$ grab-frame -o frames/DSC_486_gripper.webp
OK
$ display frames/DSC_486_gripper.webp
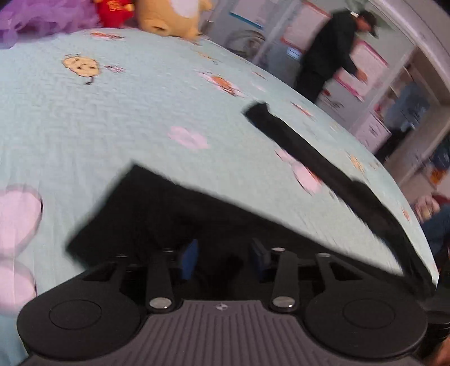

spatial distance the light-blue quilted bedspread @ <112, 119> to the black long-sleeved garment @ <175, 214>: 0.145 meters
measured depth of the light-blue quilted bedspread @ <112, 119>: 0.214 meters
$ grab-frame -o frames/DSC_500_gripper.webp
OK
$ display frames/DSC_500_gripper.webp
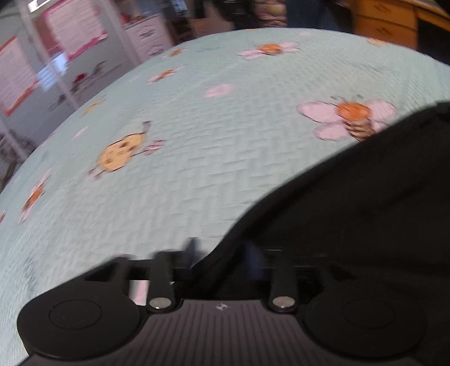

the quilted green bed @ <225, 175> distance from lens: 0.212 meters
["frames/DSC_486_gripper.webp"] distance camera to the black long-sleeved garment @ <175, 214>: 0.170 meters
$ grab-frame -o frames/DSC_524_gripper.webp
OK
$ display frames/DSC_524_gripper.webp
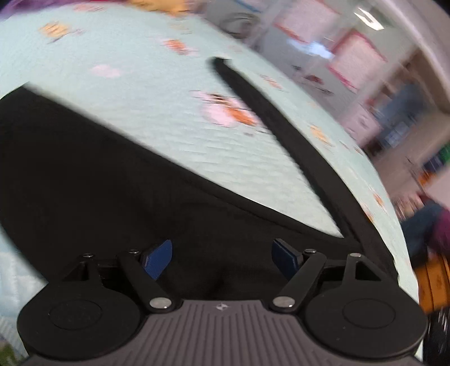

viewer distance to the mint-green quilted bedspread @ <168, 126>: 0.263 meters
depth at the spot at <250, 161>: 0.322 meters
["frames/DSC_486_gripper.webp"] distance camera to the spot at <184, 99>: 0.332 meters
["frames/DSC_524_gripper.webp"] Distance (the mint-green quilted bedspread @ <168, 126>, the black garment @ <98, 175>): 0.125 meters
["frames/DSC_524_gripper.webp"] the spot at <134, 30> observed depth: 0.423 meters
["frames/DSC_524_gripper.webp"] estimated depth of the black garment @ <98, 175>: 0.169 meters
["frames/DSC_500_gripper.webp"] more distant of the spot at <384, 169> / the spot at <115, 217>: the spot at <115, 217>
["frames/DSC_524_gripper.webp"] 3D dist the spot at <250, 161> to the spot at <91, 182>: 0.231 meters
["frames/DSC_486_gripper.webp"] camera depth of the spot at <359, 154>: 0.923 meters
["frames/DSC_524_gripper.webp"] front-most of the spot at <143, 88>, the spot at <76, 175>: the spot at <76, 175>
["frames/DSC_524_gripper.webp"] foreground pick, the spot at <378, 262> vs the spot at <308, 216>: the spot at <308, 216>
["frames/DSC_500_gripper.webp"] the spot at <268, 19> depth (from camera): 0.989 meters
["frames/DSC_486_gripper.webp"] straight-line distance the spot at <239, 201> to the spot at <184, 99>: 0.215 meters
